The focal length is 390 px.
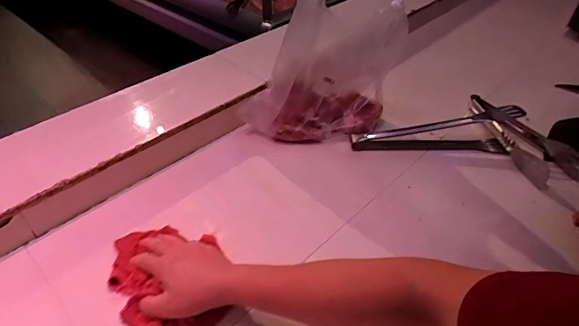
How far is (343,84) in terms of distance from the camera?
2.588 feet

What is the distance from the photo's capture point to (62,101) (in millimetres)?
2199

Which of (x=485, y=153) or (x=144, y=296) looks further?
(x=485, y=153)

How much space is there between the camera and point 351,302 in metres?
0.34

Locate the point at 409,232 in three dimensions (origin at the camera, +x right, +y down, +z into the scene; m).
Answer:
(0.166, 0.096, 0.547)

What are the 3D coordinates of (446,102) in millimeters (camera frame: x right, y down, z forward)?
(512, -198, 1285)

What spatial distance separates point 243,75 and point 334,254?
38.1cm

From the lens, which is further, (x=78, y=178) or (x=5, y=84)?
(x=5, y=84)

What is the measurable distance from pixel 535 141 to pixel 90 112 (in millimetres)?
722

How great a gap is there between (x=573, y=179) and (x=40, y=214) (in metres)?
0.76

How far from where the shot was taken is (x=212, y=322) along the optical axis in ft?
1.47

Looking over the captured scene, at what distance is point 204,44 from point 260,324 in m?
1.32

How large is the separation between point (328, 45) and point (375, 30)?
0.240ft

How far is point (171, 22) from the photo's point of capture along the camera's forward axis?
1.62 m

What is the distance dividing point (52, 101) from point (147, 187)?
1.95 metres

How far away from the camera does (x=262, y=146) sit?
69.4 cm

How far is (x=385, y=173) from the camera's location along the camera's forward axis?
0.65 metres

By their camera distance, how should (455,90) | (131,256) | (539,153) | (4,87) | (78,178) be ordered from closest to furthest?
1. (131,256)
2. (78,178)
3. (539,153)
4. (455,90)
5. (4,87)

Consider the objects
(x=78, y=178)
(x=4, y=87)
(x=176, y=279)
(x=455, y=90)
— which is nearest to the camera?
(x=176, y=279)

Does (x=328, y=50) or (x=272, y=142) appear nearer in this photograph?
(x=328, y=50)

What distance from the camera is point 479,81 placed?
1.12m

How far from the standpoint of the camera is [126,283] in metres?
0.47

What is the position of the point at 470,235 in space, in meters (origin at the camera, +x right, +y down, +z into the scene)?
(0.241, 0.096, 0.527)
